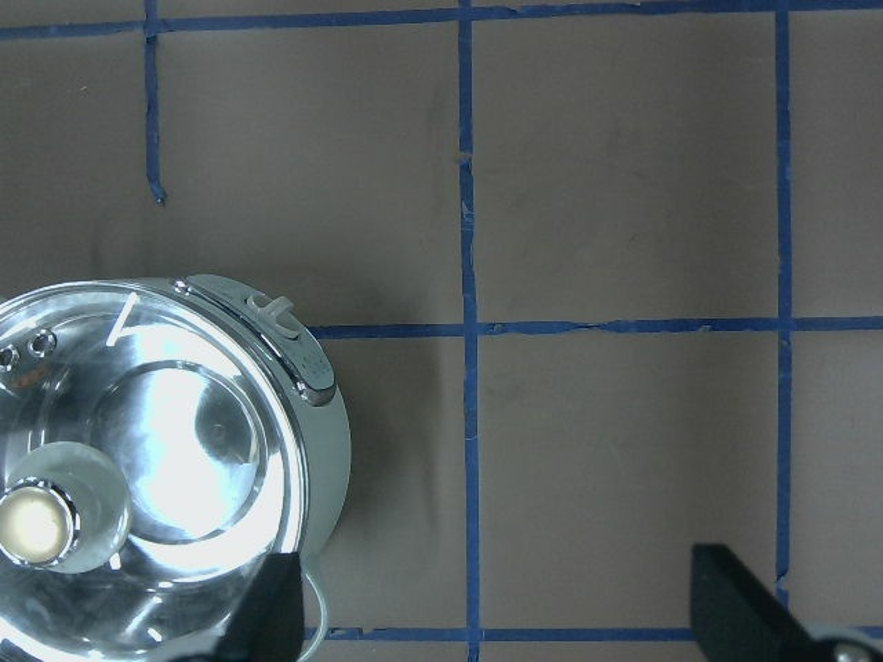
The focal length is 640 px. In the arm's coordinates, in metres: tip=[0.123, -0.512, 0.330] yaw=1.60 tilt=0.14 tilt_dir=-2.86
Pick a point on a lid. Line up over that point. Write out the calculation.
Lid: pixel (124, 368)
Where the gripper would land: (477, 418)
Error right in the image ≈ -0.246 m
Error up in the image ≈ 0.044 m
Image right, in the arm's axes = (cos(yaw), sin(yaw)) = (cos(1.60), sin(1.60)) = (-0.029, 1.000)
Image up, in the arm's axes = (-sin(yaw), cos(yaw)) = (-1.000, -0.029)
Move = error right · image right + error up · image up = -0.246 · (-0.029, 1.000) + 0.044 · (-1.000, -0.029) = (-0.037, -0.247) m
Goal = tip + move = (0.123, -0.512) + (-0.037, -0.247) = (0.086, -0.759) m
Distance to move = √((-0.037)² + (-0.247)²) = 0.250 m
Already lined up (within 0.02 m)? 0.250 ≥ 0.02, so no
